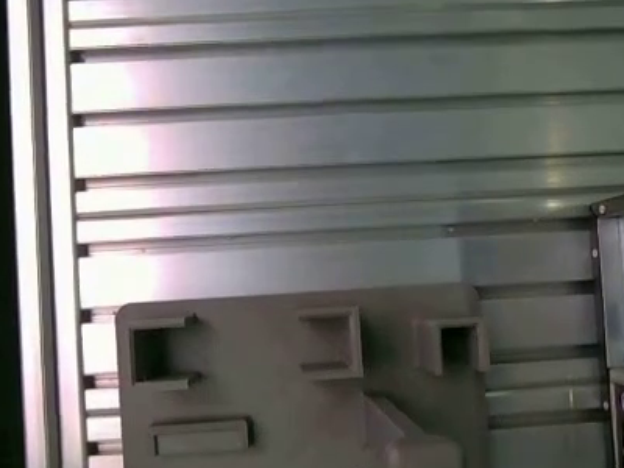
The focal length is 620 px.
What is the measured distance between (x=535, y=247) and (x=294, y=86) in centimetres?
17.9

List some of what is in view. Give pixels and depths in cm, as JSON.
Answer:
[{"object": "grey tray", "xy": [269, 361], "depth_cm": 36.2}]

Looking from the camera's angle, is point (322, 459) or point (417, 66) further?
point (417, 66)

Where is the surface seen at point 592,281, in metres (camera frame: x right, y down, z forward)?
(0.175, 0.030, 0.388)

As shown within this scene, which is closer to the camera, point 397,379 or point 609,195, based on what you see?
point 397,379

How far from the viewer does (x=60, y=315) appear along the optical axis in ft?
1.199

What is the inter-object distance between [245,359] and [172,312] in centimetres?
5.2

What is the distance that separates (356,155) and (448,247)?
0.261 ft

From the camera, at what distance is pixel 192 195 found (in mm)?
377

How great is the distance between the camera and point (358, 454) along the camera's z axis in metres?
0.359

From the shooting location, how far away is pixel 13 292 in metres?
1.157

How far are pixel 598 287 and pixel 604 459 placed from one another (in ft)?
0.347

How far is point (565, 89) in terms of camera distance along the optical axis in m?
0.394

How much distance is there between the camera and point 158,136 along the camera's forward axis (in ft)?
1.244

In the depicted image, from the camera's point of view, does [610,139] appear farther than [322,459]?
Yes

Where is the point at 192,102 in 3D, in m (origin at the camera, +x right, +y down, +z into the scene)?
(-0.073, -0.080, 0.382)

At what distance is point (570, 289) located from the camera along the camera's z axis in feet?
1.269

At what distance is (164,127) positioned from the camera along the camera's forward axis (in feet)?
1.246
